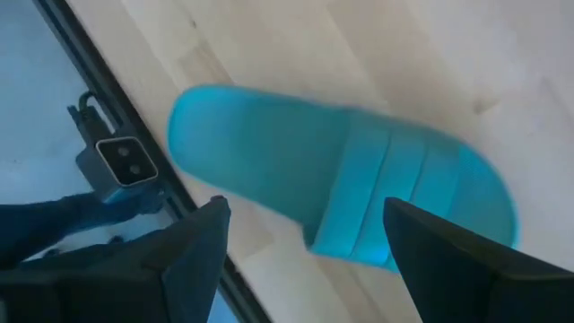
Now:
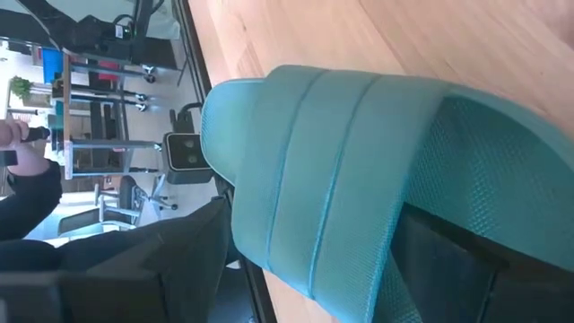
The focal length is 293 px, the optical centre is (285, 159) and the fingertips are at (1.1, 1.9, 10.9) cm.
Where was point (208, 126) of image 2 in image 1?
[178, 135]
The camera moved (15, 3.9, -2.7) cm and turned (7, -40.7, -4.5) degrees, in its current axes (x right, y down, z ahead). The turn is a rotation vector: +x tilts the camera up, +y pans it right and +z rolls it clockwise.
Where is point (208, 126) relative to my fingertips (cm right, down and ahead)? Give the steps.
Same point in image 1: (178, 135)
Lens distortion: small
With the camera's turn undone = (178, 135) rotated by (-7, 40.7, 4.5) degrees = (396, 173)
Shift in x = 396 - 208 = 188 px
Pixels from centre = 396 - 285 = 111 px
Depth = (focal length * move right - pixels from centre * move ahead) / shift = (293 * 15 - 111 * (-2.7)) / 188 = (4395 - (-299.7)) / 188 = 4694.7 / 188 = 25.0 cm
Right of the camera = (x - centre x) * depth / focal length = (208 - 285) * 25.0 / 293 = -6.6 cm
Down from the camera = (y - centre y) * depth / focal length = (126 - 159) * 25.0 / 293 = -2.8 cm
From the fingertips = (right, down, depth) - fingertips = (-6.6, -2.8, 25.0) - (1.1, 1.9, 10.9) = (-7.7, -4.7, 14.1) cm
Is that point where the fingertips would close? no
